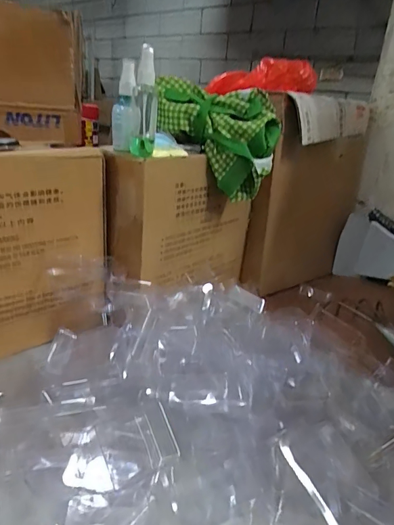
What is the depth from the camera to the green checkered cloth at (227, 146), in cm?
65.6
